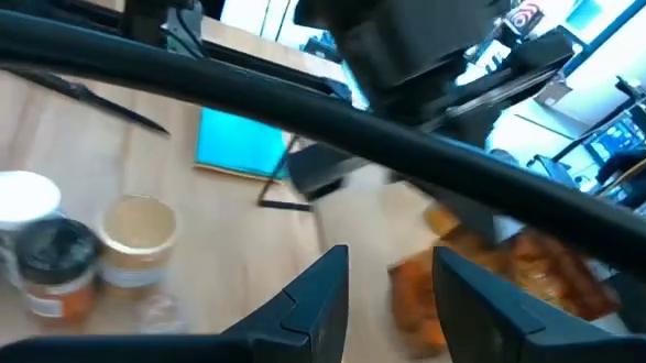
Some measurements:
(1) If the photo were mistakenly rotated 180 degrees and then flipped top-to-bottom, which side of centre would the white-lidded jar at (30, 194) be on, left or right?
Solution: Right
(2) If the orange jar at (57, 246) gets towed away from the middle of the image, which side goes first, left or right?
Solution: Left
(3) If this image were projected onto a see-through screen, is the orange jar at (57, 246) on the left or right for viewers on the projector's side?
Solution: Left
